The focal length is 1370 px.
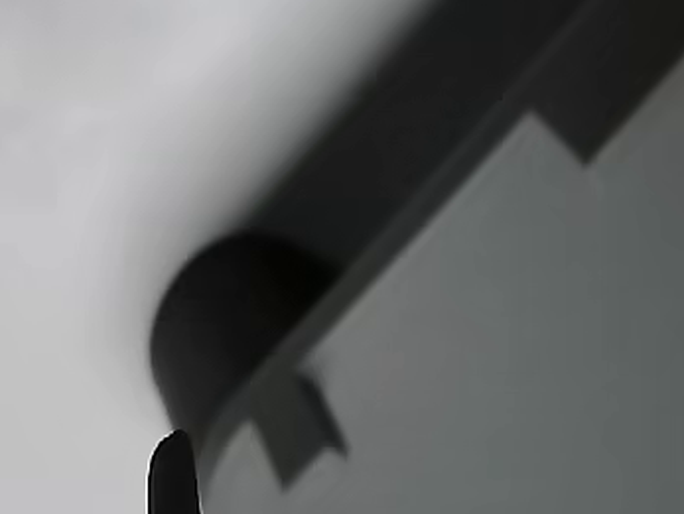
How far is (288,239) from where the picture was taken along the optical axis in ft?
0.974

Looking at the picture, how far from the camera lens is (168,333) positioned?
0.959ft

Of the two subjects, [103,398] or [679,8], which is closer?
[679,8]

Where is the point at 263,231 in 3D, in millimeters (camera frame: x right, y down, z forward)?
(-17, -6, 295)

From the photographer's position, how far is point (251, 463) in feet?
0.853

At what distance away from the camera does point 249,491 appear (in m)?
0.263

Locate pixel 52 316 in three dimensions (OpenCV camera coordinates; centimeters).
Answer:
(-6.3, 1.2, 28.8)

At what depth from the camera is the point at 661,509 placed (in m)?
0.313

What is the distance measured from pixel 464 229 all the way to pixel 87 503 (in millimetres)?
127

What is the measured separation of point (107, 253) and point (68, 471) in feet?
0.197

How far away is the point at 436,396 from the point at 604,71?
75 millimetres

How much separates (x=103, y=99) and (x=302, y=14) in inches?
1.71

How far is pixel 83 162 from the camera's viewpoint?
27.1cm

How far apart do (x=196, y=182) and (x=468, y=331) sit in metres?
0.066

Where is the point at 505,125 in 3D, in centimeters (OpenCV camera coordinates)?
(2.9, -2.4, 24.3)

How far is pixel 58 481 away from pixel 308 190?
0.302ft

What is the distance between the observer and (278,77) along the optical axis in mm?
277

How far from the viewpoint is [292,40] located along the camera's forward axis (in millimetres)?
273

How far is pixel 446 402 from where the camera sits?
0.886ft
